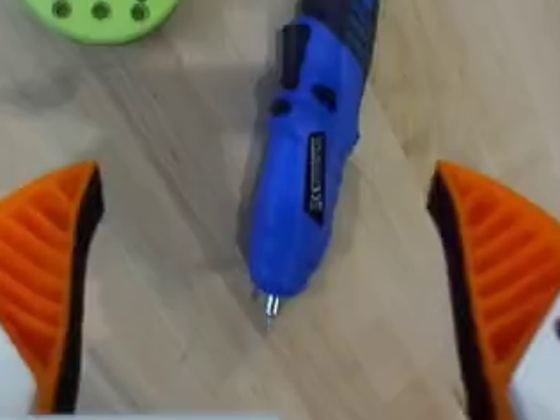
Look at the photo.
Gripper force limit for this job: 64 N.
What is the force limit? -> 64 N
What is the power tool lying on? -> The power tool is lying on a light wooden surface.
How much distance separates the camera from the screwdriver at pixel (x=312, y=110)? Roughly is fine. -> 0.34 metres
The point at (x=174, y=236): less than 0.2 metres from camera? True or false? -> False
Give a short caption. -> A blue power screwdriver lies between two orange gripper fingers.
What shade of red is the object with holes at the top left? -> Green
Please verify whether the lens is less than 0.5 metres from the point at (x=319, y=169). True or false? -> True
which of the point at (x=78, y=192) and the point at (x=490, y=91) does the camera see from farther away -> The point at (x=490, y=91)
